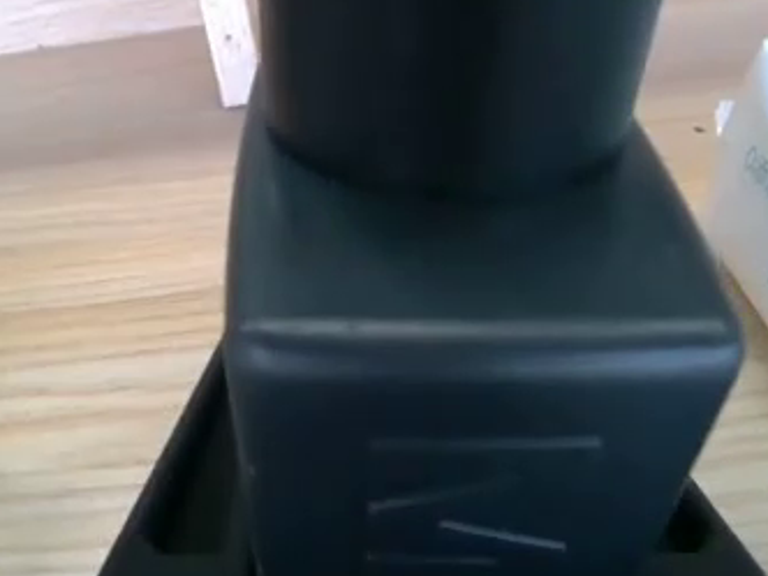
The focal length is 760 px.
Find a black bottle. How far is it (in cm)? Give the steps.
Location: (484, 327)
Edges: (227, 301), (725, 301)
Size in pixels = 725 − 227 = 498 px
Actual size ≈ 3.6 cm
Depth = focal length × actual size ÷ size in pixels = 760 × 3.6 ÷ 498 = 5.5 cm
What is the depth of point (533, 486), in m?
0.06
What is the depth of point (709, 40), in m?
0.29
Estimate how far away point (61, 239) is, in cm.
25.0
